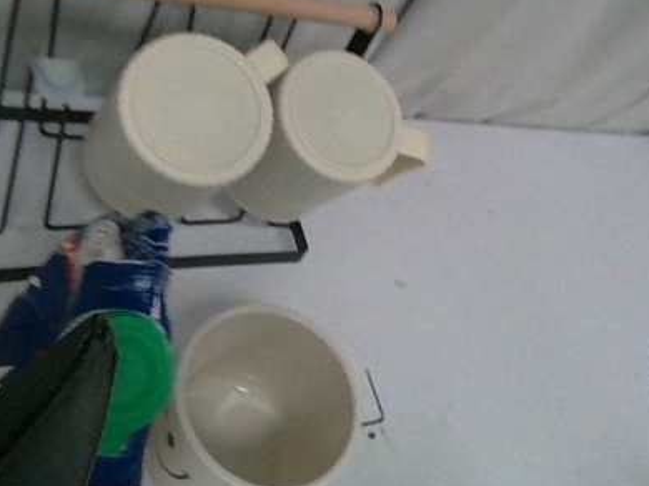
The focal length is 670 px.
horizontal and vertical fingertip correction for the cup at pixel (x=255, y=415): Left 1.7 inches and down 9.4 inches
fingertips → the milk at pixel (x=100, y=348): 1.6 inches
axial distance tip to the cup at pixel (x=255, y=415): 7.4 inches
